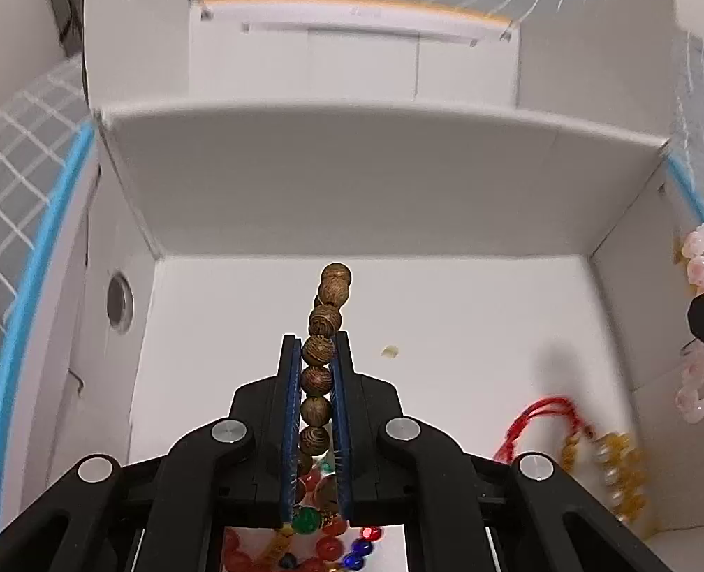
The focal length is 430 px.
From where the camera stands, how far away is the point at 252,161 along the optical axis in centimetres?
20.4

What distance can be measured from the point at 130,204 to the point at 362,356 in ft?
0.520

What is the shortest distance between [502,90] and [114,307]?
1.341 ft

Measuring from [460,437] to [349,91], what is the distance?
0.319m

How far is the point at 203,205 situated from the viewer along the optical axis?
227mm

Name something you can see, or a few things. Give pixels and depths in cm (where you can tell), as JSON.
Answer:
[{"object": "open white box", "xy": [350, 152], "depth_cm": 20.5}, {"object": "brown wooden bead bracelet", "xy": [326, 326]}, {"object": "red cord bracelet", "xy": [532, 412]}]

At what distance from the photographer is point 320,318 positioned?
4.39 inches

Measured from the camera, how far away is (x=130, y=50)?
0.659 feet

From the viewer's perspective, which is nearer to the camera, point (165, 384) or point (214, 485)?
point (214, 485)

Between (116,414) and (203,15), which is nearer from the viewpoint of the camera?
(116,414)

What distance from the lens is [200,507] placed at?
0.180 feet

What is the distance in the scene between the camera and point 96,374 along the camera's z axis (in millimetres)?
173

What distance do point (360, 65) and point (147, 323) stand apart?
30.3 cm

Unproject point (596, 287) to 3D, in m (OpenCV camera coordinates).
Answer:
(0.188, 0.005, 0.292)

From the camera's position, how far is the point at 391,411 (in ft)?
0.283

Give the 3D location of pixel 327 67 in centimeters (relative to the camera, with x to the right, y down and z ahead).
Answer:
(-2.0, -20.7, 37.1)

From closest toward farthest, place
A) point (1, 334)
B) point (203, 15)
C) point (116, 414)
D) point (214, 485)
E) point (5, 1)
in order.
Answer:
point (214, 485) < point (116, 414) < point (1, 334) < point (203, 15) < point (5, 1)

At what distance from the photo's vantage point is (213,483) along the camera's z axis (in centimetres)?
6.2
